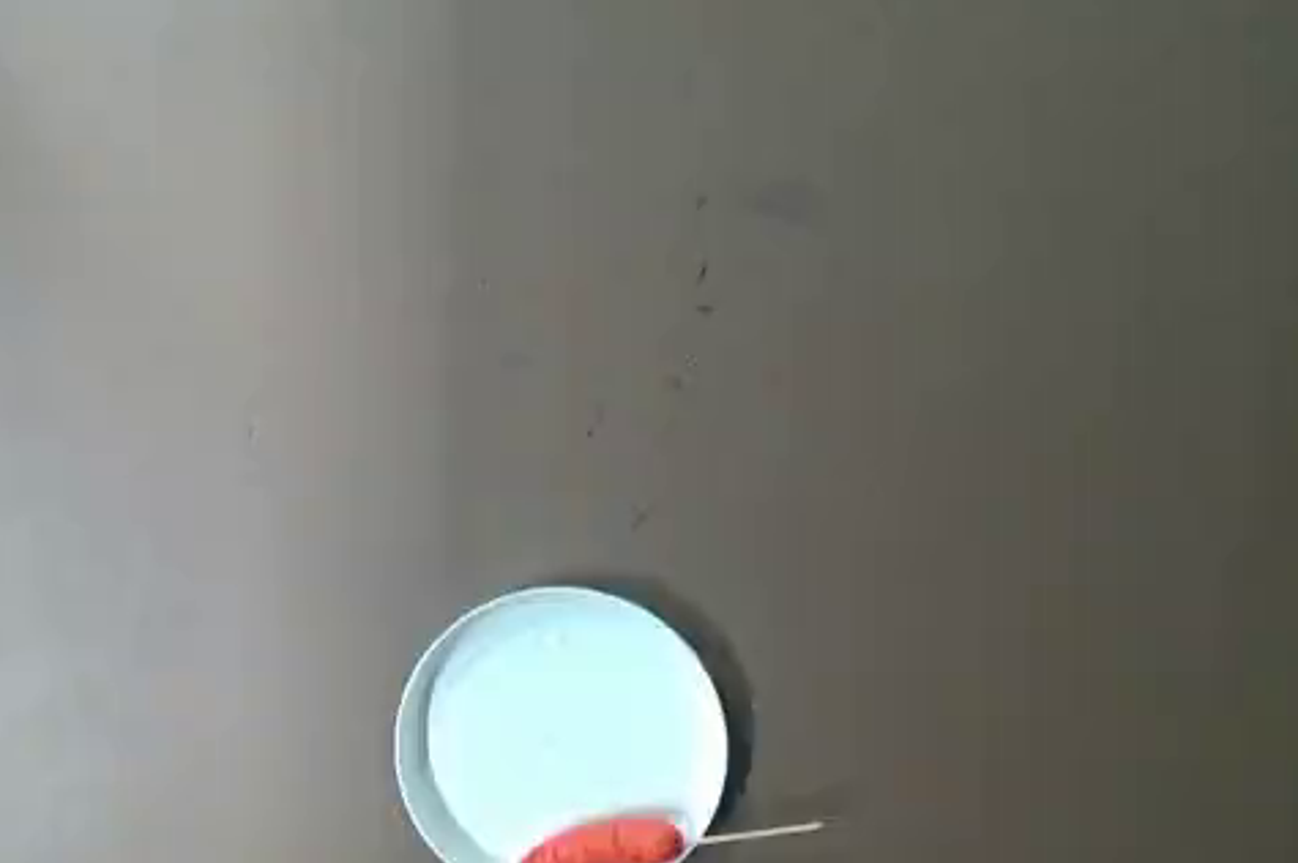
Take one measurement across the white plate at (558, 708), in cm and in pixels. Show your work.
Actual size ≈ 18.3 cm
Edge pixels: (397, 748), (725, 748)
Apparent size = 725 − 397 = 328 px
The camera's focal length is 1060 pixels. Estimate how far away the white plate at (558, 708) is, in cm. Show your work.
Depth = focal length × actual size ÷ apparent size = 1060 × 18.3 ÷ 328 = 59.1 cm
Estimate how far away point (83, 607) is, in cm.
61.7
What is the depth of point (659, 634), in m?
0.580
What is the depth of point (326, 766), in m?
0.617
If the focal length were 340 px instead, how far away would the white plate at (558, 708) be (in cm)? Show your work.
Depth = focal length × actual size ÷ apparent size = 340 × 18.3 ÷ 328 = 19.0 cm
